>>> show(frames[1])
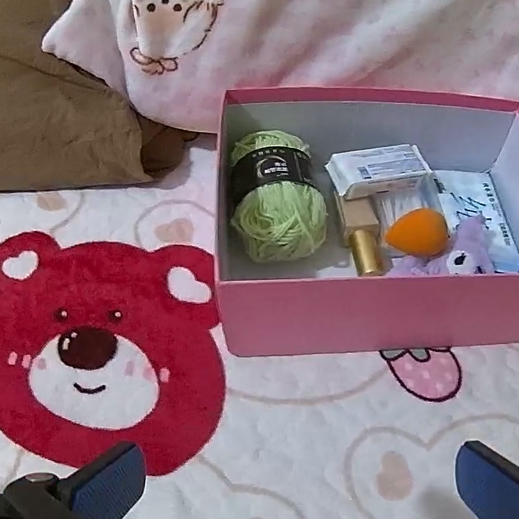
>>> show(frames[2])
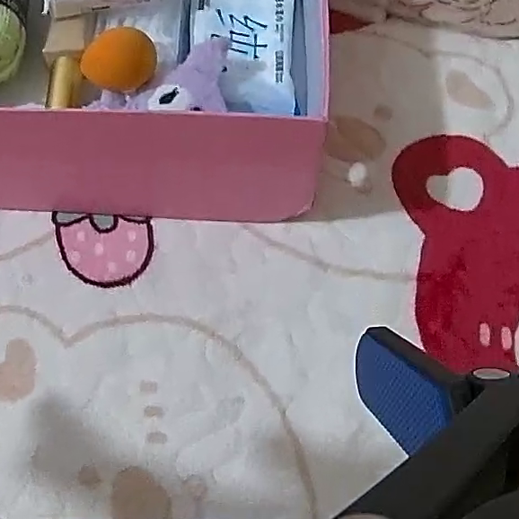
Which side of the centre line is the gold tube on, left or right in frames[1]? right
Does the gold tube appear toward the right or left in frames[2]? left
